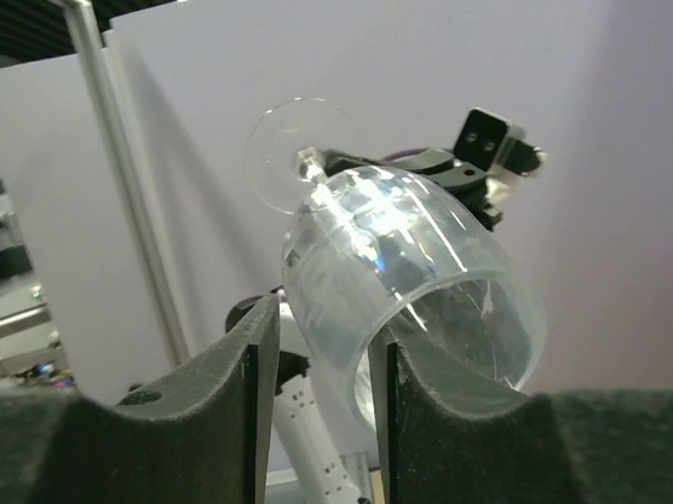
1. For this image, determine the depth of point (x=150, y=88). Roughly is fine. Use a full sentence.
The distance between the camera and point (x=150, y=88) comes out to 844 mm.
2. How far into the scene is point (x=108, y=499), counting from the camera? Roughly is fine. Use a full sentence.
In this image, the depth of point (x=108, y=499) is roughly 37 mm.
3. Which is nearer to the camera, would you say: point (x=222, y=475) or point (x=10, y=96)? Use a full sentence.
In the comparison between point (x=222, y=475) and point (x=10, y=96), the closer to the camera is point (x=222, y=475).
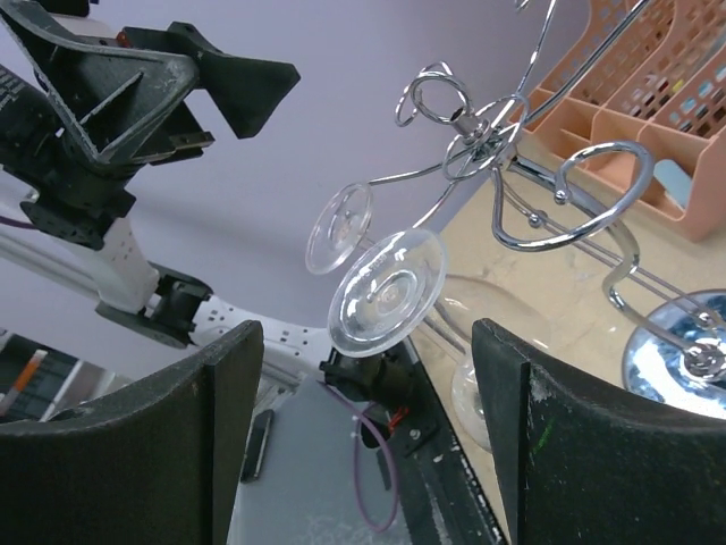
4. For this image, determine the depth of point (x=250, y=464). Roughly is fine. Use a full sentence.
The distance between the camera and point (x=250, y=464) comes out to 933 mm.
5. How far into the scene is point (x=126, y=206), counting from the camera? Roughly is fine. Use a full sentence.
In this image, the depth of point (x=126, y=206) is roughly 423 mm.
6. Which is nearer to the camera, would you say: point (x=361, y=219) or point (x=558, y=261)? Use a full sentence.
In the comparison between point (x=361, y=219) and point (x=558, y=261), the closer to the camera is point (x=361, y=219).
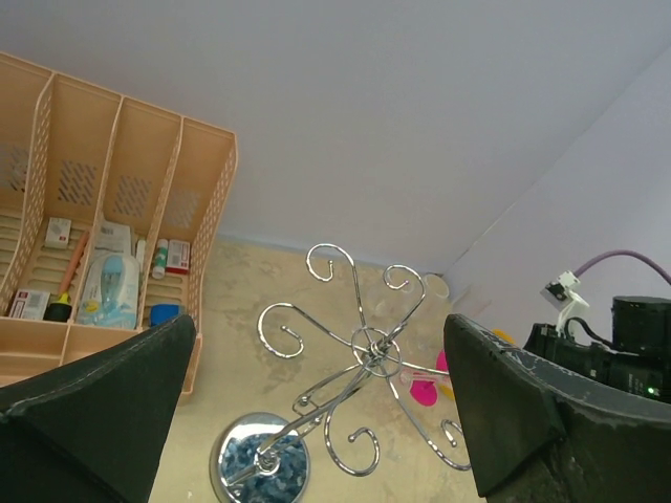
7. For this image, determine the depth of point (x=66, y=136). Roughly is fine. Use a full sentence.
The distance between the camera and point (x=66, y=136) comes out to 584 mm.
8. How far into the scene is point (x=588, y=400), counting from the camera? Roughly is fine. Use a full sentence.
In this image, the depth of point (x=588, y=400) is roughly 72 mm.
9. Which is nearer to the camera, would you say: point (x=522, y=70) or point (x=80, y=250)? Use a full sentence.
In the comparison between point (x=522, y=70) and point (x=80, y=250), the closer to the camera is point (x=80, y=250).
